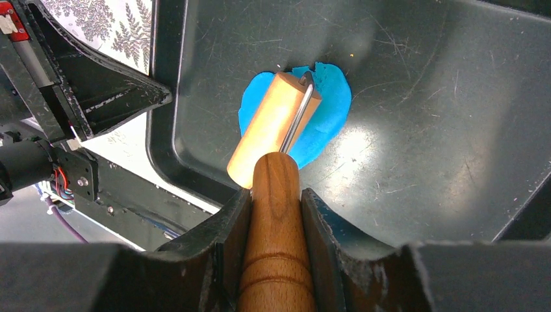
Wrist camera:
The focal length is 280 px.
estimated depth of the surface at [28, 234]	54.8 centimetres
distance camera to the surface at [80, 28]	31.6 centimetres
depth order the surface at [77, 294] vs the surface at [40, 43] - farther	The surface at [40, 43]
